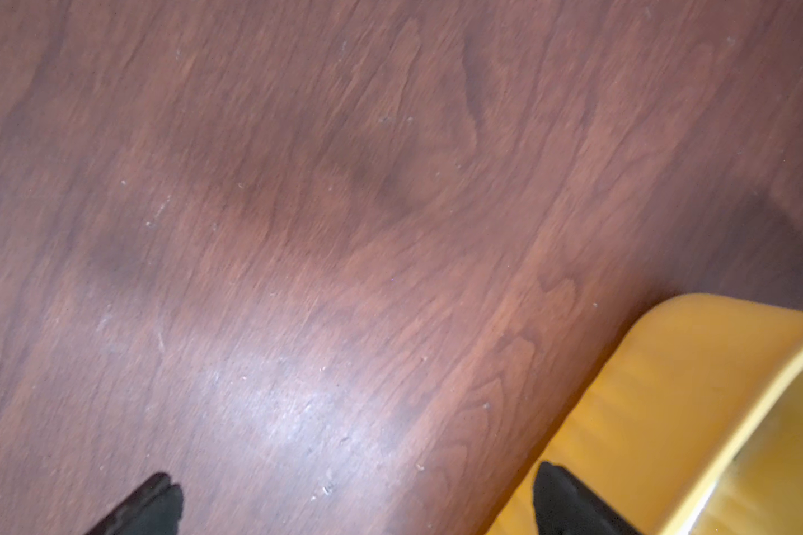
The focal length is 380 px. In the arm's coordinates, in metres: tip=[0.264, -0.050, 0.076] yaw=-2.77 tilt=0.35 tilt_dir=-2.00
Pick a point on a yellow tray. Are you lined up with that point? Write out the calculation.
Yellow tray: pixel (733, 431)
Where the gripper would land: (326, 357)
Error right in the picture ~ 0.129 m
Error up in the picture ~ -0.011 m
Picture right, in the arm's axes = (cos(yaw), sin(yaw)) = (cos(-2.77), sin(-2.77)) = (-0.932, -0.363)
Picture up, in the arm's axes = (-sin(yaw), cos(yaw)) = (0.363, -0.932)
Move = error right * picture right + error up * picture up = 0.129 * (-0.932, -0.363) + (-0.011) * (0.363, -0.932) = (-0.124, -0.037) m
Target = tip + move = (0.264, -0.050) + (-0.124, -0.037) = (0.140, -0.087) m
Distance to move = sqrt((-0.124)**2 + (-0.037)**2) = 0.129 m
Lined up (within 0.02 m)? 0.129 >= 0.02, so no
